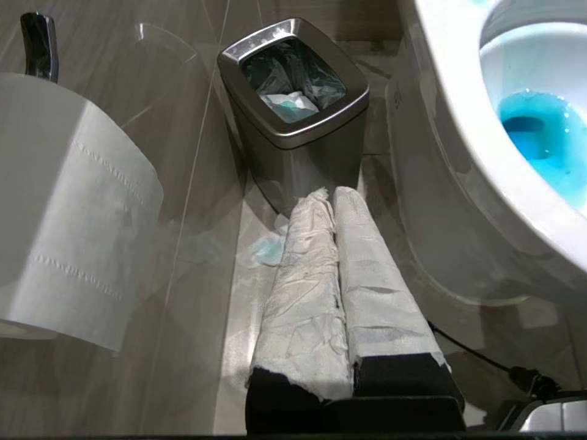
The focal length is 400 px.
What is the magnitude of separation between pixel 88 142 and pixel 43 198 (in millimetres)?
32

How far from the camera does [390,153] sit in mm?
877

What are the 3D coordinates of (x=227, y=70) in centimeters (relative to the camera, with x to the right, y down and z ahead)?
(-10.1, -22.6, 60.1)

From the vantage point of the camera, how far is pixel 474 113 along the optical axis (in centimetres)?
38.9

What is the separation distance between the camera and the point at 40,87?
160 mm

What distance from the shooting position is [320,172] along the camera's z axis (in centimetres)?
64.7

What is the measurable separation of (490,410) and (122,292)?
2.174 ft

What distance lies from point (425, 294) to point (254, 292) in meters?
0.32

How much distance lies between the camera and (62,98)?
162 mm

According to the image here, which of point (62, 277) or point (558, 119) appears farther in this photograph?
point (558, 119)

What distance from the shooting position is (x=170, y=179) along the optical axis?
0.47 meters

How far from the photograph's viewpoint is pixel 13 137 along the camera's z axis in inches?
5.92

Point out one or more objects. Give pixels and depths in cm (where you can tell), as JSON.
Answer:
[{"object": "bowl", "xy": [450, 122]}, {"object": "toilet roll", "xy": [22, 208], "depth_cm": 14.3}]

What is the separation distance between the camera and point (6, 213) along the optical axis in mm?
141

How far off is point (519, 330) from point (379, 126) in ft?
1.66

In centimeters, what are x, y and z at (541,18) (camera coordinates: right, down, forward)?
(32.3, -26.3, 51.6)

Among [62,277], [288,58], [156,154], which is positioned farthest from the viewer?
[288,58]

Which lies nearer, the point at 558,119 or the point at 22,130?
the point at 22,130
